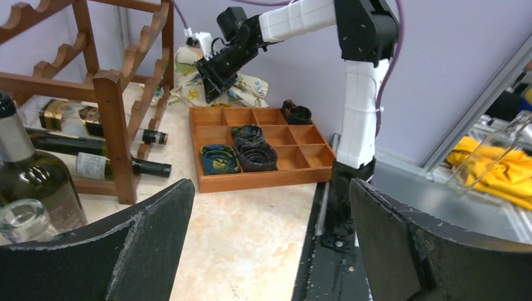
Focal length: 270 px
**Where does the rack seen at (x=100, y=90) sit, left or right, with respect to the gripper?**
Confirmed: left.

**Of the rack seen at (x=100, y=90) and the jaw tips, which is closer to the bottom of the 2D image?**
The jaw tips are closer to the bottom edge than the rack seen at (x=100, y=90).

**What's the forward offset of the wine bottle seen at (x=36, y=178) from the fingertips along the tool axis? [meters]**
Approx. 0.084 metres.

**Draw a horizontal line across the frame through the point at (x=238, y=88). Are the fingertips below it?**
Yes.

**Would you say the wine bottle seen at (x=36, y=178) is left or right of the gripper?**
Confirmed: left.

